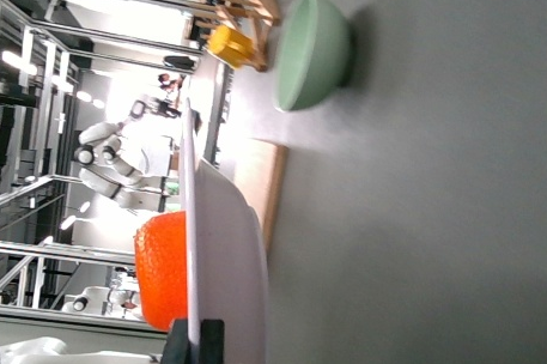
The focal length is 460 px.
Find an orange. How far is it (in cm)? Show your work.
Position in the image: (162, 266)
Edges: (159, 215), (162, 330)
Size in pixels = √((162 - 159)² + (330 - 215)²) = 115 px
True size ≈ 5.6 cm
Depth = focal length · true size / size in pixels = 460 · 5.6 / 115 = 22.4 cm
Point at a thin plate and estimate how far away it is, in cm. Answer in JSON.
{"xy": [229, 242], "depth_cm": 18.2}
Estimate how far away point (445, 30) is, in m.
0.326
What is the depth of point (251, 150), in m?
0.875
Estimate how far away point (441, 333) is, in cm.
28.1
